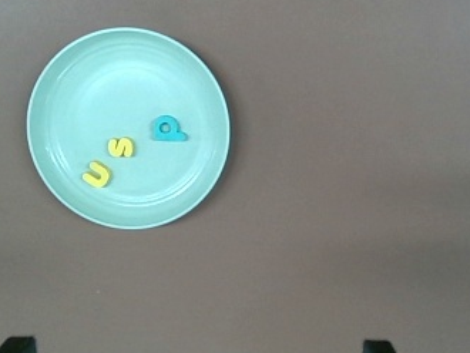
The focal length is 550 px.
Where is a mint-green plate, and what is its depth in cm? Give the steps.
Location: (118, 78)
Opposite edges: (27, 128), (228, 128)
Span in pixels = 228 − 27 = 201 px
Real span ≈ 19.7 cm
Distance from the camera = focal length × real span ÷ span in pixels = 550 × 19.7 ÷ 201 = 53.9 cm
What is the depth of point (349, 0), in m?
0.541
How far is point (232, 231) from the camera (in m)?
0.583
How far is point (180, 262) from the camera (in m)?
0.589
